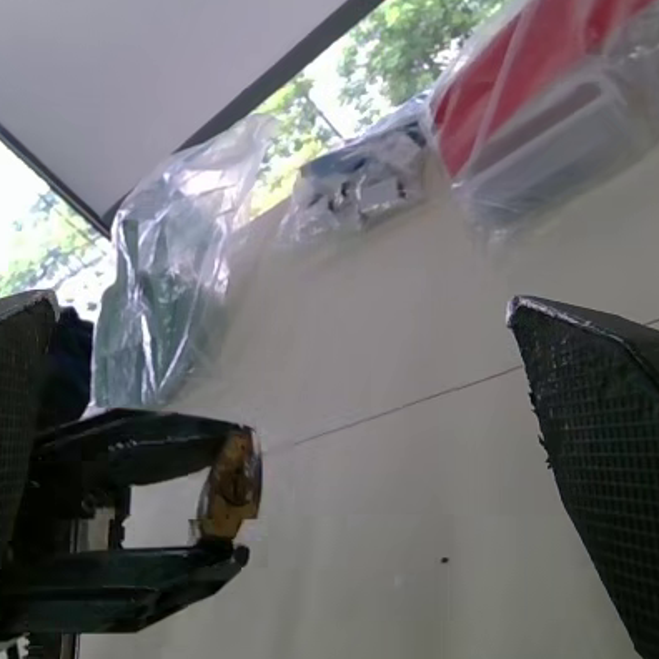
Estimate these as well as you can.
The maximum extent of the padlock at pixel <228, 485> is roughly one inch.
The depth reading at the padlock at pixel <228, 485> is six inches.
